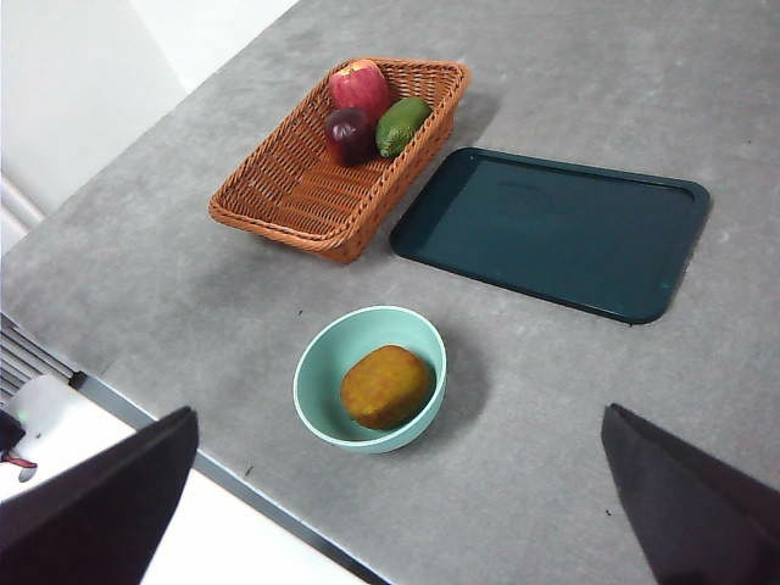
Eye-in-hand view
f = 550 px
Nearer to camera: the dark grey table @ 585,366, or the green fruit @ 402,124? the dark grey table
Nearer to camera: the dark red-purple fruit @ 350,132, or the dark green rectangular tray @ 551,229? the dark green rectangular tray
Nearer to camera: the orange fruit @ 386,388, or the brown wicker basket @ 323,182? the orange fruit
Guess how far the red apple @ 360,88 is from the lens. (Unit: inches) 25.0 in
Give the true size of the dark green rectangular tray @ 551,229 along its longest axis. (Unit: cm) 26.9 cm
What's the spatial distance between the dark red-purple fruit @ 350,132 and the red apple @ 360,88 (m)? 0.068 m
